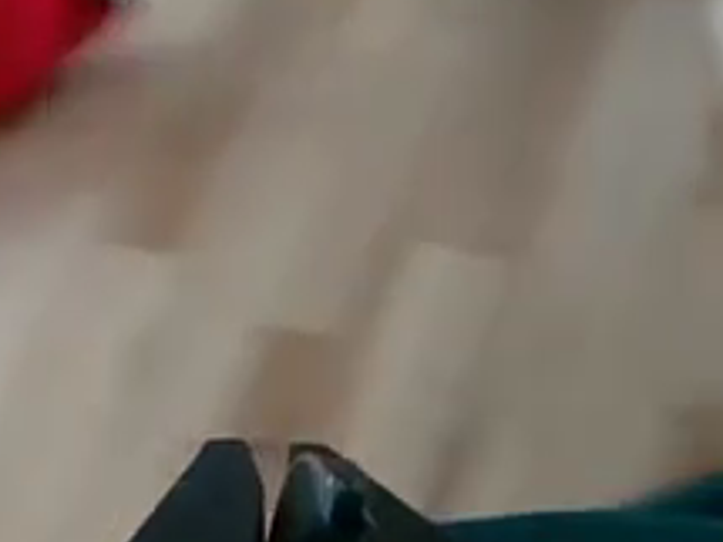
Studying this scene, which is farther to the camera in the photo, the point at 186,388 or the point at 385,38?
the point at 385,38

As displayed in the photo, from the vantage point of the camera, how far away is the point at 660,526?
351 millimetres

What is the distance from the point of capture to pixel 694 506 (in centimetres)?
35.6

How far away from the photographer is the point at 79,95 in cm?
49.8

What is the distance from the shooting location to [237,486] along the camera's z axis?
0.093 meters

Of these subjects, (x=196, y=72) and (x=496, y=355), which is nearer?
(x=496, y=355)

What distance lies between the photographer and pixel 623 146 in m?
0.452

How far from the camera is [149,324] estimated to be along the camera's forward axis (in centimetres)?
42.1

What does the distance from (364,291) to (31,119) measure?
18.6 centimetres

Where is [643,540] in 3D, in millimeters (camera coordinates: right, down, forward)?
(84, 82, 349)

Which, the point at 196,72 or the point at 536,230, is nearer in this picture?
the point at 536,230

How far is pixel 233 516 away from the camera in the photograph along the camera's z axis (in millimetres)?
85

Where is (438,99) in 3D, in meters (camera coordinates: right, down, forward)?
(0.030, -0.072, 0.476)

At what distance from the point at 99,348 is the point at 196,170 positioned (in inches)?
3.66

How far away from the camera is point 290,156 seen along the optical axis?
1.525 ft

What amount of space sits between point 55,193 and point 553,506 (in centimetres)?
24.4

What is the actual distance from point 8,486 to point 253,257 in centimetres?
13.1

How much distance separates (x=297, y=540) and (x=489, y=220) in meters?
0.353

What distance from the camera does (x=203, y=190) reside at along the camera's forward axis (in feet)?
1.503

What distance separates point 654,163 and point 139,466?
0.227 meters

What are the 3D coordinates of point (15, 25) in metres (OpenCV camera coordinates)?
(-0.149, -0.106, 0.454)
